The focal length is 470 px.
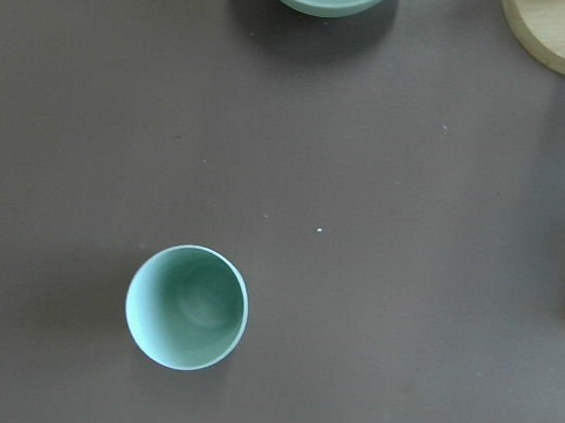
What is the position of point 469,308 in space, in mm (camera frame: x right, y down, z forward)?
(143, 74, 362)

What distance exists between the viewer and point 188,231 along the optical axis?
0.374 m

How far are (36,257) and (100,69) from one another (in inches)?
6.37

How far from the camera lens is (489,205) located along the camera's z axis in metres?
0.365

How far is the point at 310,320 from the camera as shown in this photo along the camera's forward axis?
14.43 inches

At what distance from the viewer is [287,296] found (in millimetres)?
368

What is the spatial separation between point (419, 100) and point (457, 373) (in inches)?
8.36

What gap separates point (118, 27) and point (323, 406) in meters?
0.345

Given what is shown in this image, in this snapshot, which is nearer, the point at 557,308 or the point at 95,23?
the point at 557,308

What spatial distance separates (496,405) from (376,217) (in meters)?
0.168

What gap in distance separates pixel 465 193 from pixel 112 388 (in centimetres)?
31.7

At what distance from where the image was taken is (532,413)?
1.166ft

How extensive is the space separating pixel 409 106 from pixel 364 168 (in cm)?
6.0

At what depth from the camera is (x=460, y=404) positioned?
358 mm

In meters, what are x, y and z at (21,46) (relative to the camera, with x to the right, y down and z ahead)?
(-0.216, -0.137, 0.388)

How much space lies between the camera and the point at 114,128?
0.381 metres

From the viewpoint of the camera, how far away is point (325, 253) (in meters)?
0.369

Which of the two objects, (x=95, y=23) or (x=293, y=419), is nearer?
(x=293, y=419)

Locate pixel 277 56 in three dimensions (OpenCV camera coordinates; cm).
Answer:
(-0.4, -12.3, 37.9)

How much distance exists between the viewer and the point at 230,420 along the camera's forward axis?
1.197ft
